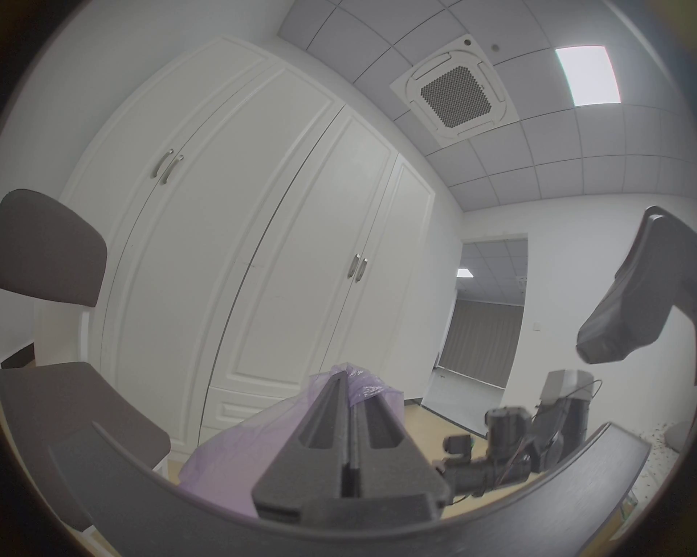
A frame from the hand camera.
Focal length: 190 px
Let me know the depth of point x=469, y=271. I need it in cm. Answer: That's 447.9 centimeters.
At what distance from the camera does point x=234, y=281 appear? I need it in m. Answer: I'd estimate 0.545 meters.
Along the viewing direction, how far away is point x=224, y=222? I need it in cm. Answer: 51.5 centimeters from the camera.
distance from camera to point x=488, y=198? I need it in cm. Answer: Estimated at 214.2 centimeters.
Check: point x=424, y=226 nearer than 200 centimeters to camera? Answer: yes
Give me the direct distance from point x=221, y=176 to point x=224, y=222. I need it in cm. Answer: They're about 15.8 centimeters apart.
